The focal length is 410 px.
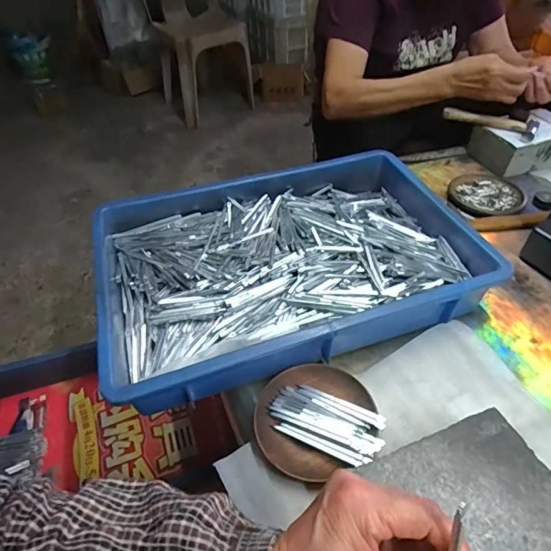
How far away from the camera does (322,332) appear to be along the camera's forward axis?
39.3cm

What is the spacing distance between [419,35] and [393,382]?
2.461ft

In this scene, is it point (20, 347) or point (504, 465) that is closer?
point (504, 465)

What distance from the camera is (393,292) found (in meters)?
0.47

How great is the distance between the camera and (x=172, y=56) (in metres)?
1.59

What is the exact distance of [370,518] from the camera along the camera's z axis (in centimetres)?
21.9

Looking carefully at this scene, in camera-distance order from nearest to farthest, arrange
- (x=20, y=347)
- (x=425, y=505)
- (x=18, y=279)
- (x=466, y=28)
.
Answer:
1. (x=425, y=505)
2. (x=466, y=28)
3. (x=20, y=347)
4. (x=18, y=279)

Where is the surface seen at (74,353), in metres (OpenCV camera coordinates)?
(-0.356, 0.139, 0.725)

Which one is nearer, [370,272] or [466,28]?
[370,272]

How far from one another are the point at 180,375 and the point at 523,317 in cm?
40.3

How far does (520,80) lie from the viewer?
0.65 meters

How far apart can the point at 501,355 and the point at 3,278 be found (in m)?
1.36

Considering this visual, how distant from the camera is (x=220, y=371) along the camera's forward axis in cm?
37.9

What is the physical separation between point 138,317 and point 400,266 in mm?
307

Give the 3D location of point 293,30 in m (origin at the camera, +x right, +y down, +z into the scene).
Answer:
(0.083, -1.137, 1.902)

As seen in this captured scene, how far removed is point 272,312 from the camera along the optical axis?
0.47 metres

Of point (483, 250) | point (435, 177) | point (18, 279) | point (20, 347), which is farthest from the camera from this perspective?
point (18, 279)

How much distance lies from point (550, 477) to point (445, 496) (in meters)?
0.08

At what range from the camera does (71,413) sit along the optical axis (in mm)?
709

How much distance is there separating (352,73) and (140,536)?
0.76m

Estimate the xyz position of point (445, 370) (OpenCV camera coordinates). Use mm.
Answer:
(180, 101, 435)

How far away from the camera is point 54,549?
243 mm

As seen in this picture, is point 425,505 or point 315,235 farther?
point 315,235
